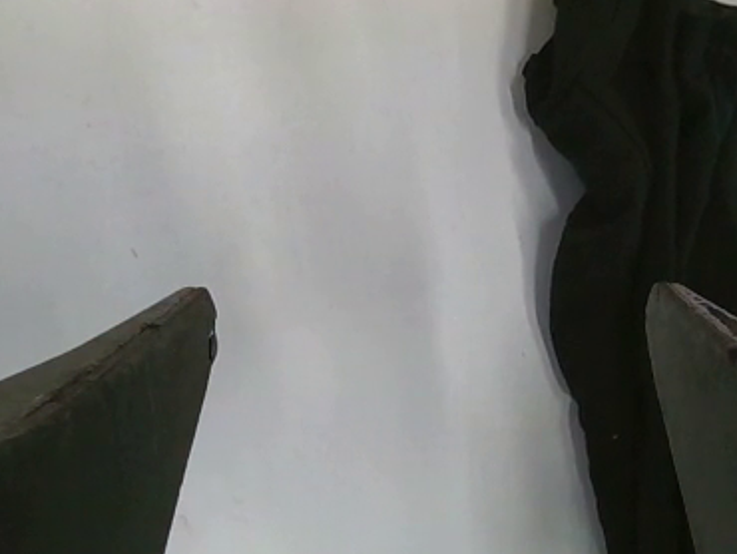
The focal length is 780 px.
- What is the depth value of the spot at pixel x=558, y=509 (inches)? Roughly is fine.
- roughly 11in
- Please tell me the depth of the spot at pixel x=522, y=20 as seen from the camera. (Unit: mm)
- roughly 266mm
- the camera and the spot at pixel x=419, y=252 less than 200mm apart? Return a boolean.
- false
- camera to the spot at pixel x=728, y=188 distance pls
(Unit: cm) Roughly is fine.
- roughly 26cm
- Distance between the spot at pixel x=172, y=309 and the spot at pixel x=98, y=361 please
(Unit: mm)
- roughly 24mm
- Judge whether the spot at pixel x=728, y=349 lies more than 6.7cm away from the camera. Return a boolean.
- true
